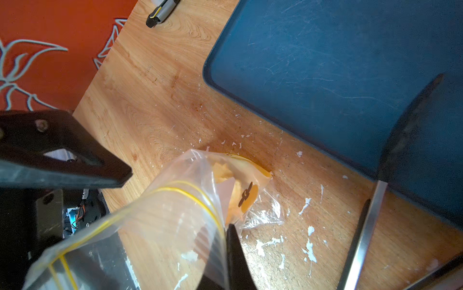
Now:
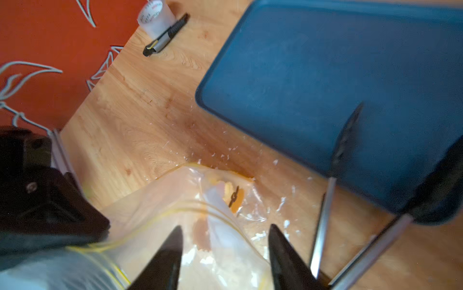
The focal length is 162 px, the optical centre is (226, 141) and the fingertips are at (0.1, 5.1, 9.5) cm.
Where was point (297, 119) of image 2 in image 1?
[332, 99]
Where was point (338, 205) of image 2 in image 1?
[386, 215]
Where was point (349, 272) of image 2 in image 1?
out of view
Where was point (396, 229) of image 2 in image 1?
out of view
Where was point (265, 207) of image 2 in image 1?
[284, 208]
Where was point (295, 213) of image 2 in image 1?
[323, 219]
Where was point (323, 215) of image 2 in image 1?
[364, 228]
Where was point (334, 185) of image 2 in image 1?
[383, 191]
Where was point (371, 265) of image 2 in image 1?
out of view
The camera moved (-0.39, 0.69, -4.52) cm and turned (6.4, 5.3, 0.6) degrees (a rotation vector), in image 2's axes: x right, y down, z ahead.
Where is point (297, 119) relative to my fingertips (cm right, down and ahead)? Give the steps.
Match in image 1: (332, 99)
Lens distortion: small
Corrected for the turn = (332, 99) rotated by (-6.4, -5.3, -0.6) degrees = (309, 119)
Parallax in x = 309 - 297 = 12 px
Pixels from centre = 309 - 226 = 83 px
Depth = (focal length · move right - pixels from centre · move ahead) / parallax = (162 · (-0.39) - 83 · (-4.52)) / 12 = (-63.18 - (-375.16)) / 12 = 311.98 / 12 = 26.0 cm
Right of the camera ≈ 11.4 cm
Down from the camera ≈ -3.3 cm
Offset = (right, down, depth) - fingertips = (11.4, -3.3, 26.0) - (0.1, 5.1, 9.5) = (11.3, -8.4, 16.5) cm
Would the fingertips close on that exact spot? no
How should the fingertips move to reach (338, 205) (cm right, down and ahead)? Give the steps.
Match in image 1: (386, 215)
Lens distortion: small
Corrected for the turn = (386, 215) rotated by (-6.4, -5.3, -0.6) degrees = (367, 229)
Parallax in x = 367 - 338 = 29 px
Pixels from centre = 367 - 226 = 141 px
Depth = (focal length · move right - pixels from centre · move ahead) / parallax = (162 · (-0.39) - 141 · (-4.52)) / 29 = (-63.18 - (-637.32)) / 29 = 574.14 / 29 = 19.8 cm
Right of the camera ≈ 13.8 cm
Down from the camera ≈ 7.2 cm
Offset = (right, down, depth) - fingertips = (13.8, 7.2, 19.8) - (0.1, 5.1, 9.5) = (13.7, 2.1, 10.3) cm
Would the fingertips close on that exact spot? no
